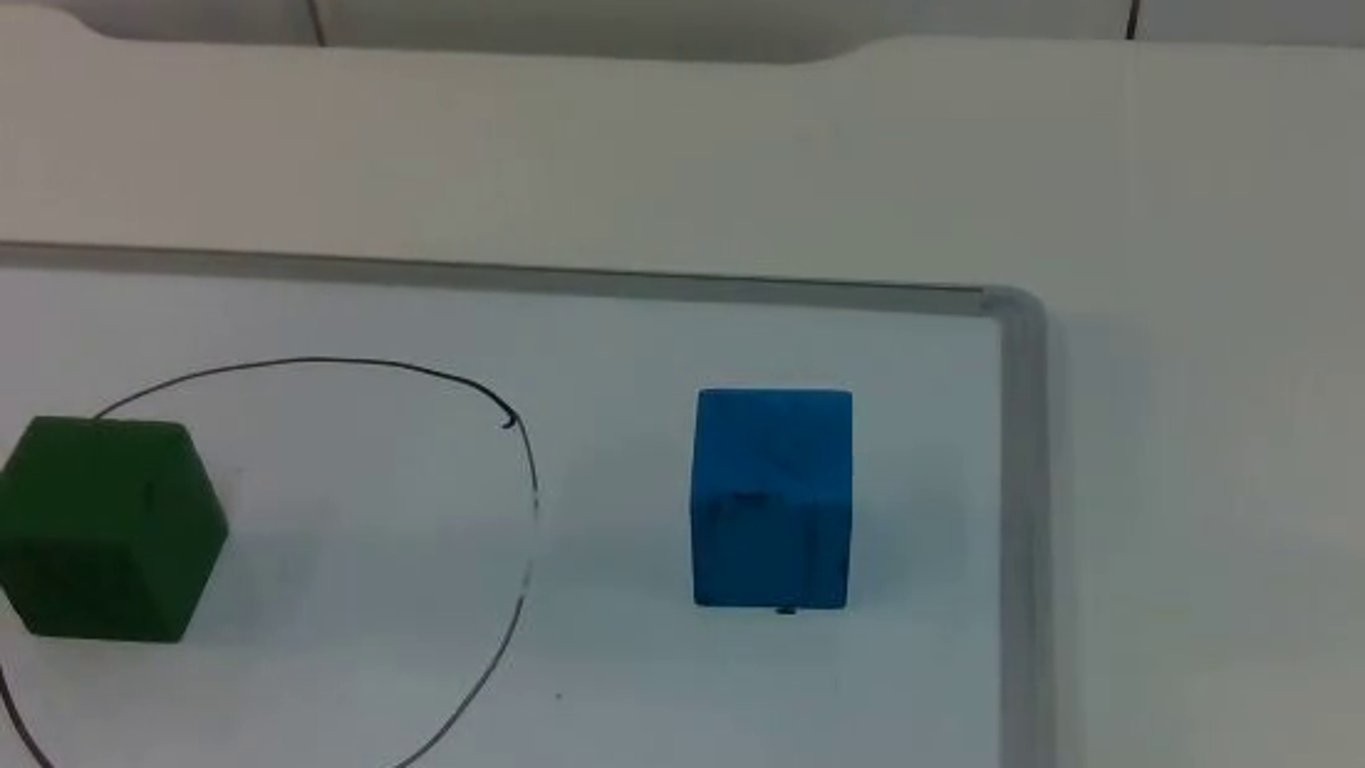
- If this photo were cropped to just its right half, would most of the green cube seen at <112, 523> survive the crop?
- No.
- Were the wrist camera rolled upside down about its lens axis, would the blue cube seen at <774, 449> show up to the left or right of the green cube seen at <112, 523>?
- Left.
